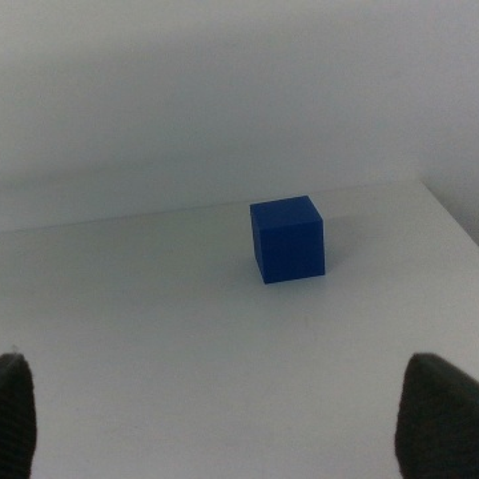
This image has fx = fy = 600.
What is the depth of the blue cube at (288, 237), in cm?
49.5
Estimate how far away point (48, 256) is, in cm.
59.9
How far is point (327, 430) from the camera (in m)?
0.353
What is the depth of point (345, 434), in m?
0.350
